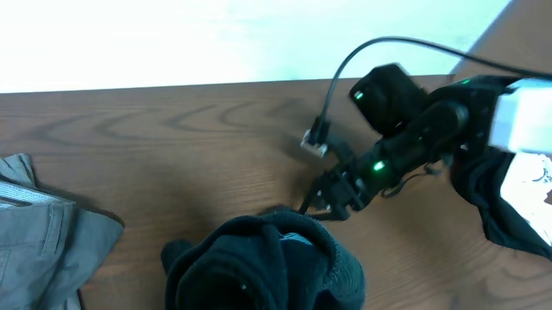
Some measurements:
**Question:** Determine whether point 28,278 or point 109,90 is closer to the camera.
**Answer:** point 28,278

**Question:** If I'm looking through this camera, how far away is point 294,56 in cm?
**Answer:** about 62.9 centimetres

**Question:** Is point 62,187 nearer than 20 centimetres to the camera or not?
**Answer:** no

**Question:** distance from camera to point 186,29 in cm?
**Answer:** about 48.9 centimetres

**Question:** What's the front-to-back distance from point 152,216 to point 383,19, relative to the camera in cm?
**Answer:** about 24.6 centimetres

